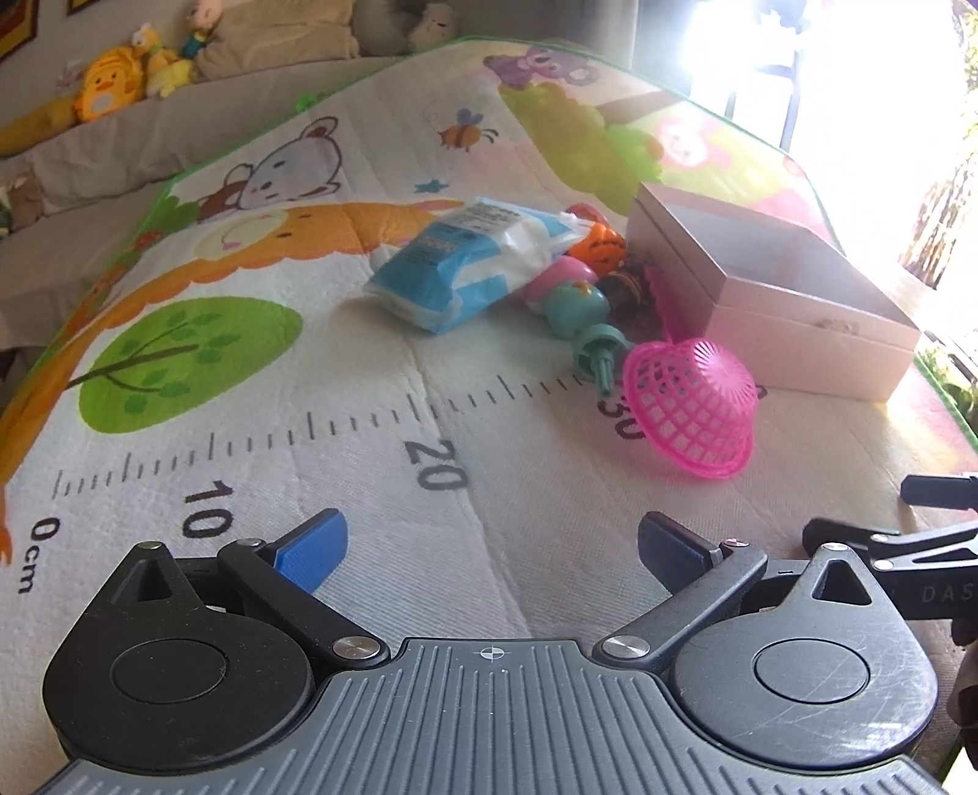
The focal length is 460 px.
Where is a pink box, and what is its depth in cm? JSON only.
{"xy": [745, 299], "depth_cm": 22.1}
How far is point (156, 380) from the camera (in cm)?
21.8
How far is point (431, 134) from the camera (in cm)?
55.8
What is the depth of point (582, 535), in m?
0.17
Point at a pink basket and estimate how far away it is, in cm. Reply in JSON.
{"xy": [691, 393], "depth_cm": 17.9}
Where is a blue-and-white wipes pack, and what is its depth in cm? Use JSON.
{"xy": [487, 249], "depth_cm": 24.8}
